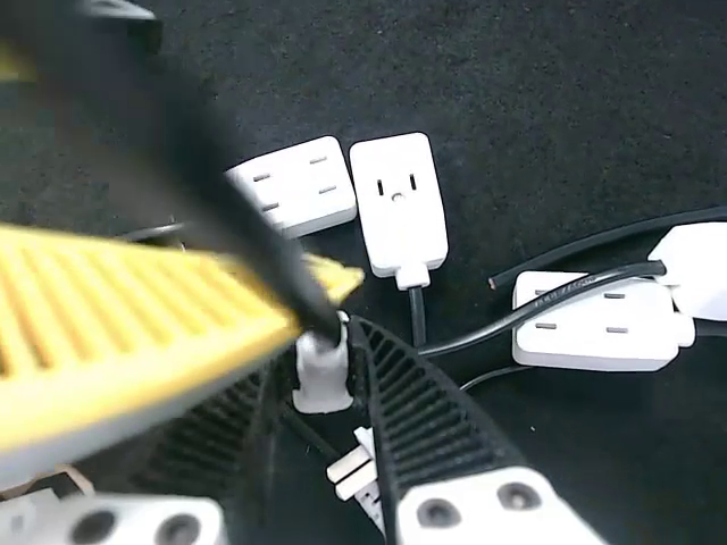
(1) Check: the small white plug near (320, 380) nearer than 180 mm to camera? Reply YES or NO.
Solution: YES
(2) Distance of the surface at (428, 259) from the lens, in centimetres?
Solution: Depth: 17.6 cm.
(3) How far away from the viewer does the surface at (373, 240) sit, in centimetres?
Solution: Estimated at 17.8 cm.
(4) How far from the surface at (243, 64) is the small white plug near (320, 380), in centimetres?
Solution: Roughly 14.6 cm in a straight line.
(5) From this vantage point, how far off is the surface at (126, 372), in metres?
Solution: I'd say 0.059 m.
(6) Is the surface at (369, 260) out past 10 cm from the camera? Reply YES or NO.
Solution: YES
